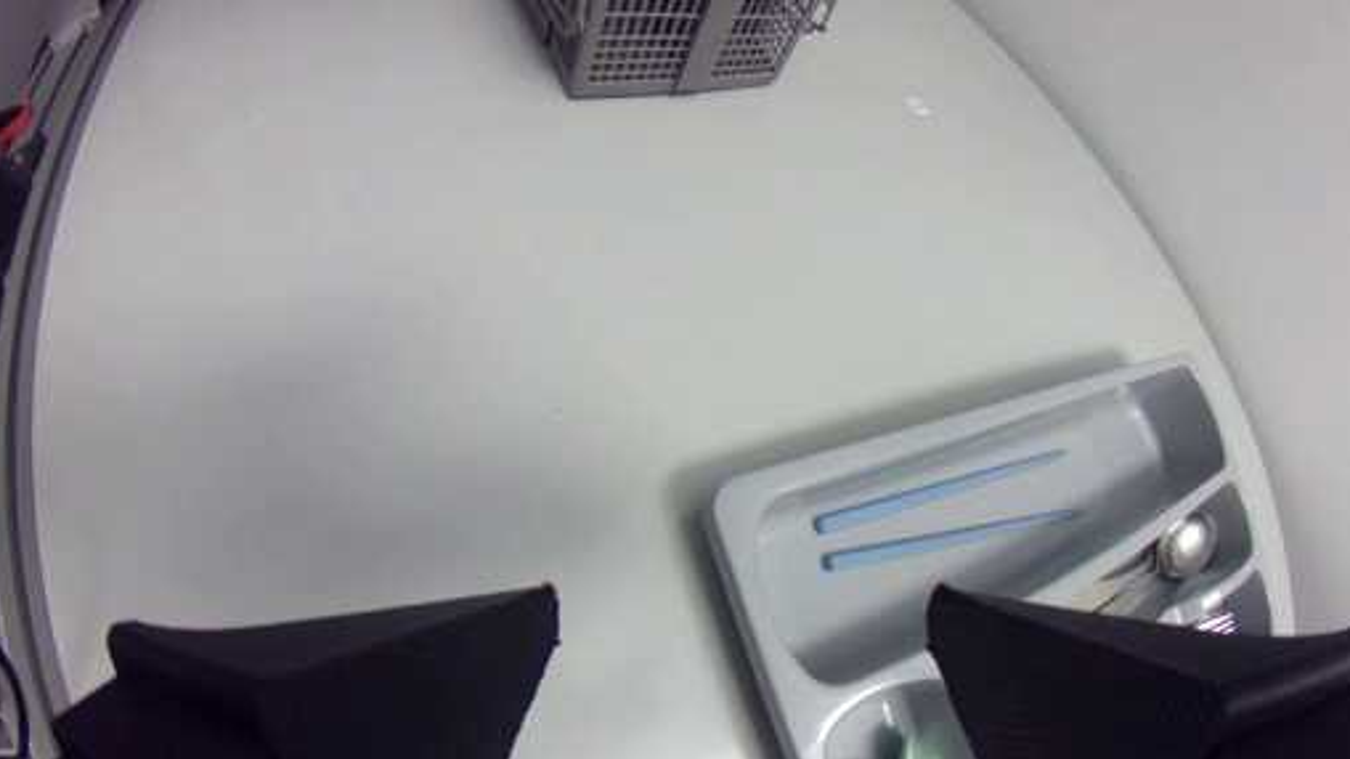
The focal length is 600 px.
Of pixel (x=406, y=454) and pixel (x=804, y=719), pixel (x=406, y=454) is lower.
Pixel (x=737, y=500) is 3.3 cm above the table.
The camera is 22.6 cm above the table.
